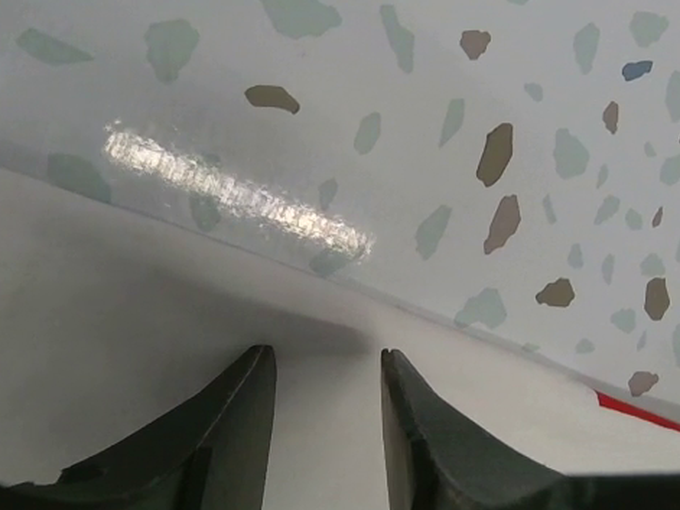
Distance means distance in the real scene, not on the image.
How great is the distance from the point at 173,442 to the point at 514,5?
15.3 centimetres

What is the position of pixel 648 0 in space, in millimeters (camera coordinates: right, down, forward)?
(108, -89, 193)

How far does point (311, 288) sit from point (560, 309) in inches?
4.01

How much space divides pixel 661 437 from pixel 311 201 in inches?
7.38

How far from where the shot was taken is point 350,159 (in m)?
0.153

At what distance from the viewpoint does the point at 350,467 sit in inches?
6.96

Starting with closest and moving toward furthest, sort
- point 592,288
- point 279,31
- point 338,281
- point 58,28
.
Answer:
point 58,28 < point 279,31 < point 338,281 < point 592,288

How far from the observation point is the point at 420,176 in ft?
0.540

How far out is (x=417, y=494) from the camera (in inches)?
2.85

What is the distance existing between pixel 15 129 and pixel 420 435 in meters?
0.101

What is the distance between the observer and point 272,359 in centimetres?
14.1

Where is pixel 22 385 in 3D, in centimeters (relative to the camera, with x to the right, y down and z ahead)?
(-7.2, 3.0, 12.9)

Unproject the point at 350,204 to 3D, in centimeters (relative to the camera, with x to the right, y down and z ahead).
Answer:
(0.3, -1.4, 15.6)

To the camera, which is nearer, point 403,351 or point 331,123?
point 331,123

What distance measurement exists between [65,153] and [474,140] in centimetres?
11.2

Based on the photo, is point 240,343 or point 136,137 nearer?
point 136,137

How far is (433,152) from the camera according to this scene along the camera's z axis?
165mm

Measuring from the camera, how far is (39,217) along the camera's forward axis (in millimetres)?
123

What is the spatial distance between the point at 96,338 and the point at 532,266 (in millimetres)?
138

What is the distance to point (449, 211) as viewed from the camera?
0.172 meters

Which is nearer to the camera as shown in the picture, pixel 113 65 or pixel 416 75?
pixel 113 65

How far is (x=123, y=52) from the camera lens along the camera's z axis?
0.405ft

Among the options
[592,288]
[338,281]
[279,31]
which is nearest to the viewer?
[279,31]
